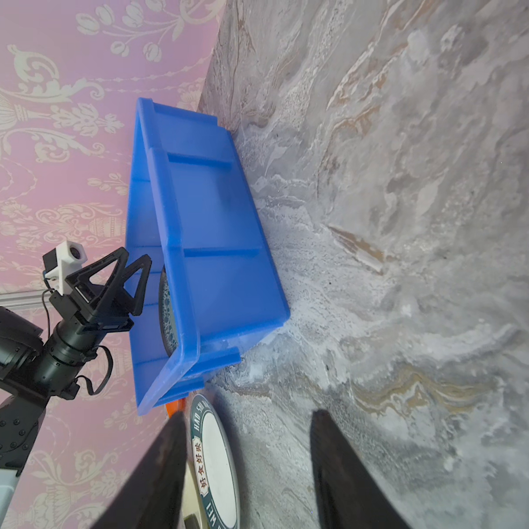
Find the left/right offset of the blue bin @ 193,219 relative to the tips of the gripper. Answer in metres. 0.042 metres to the left.
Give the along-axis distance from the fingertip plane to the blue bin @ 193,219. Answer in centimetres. Approximately 17.4 centimetres.
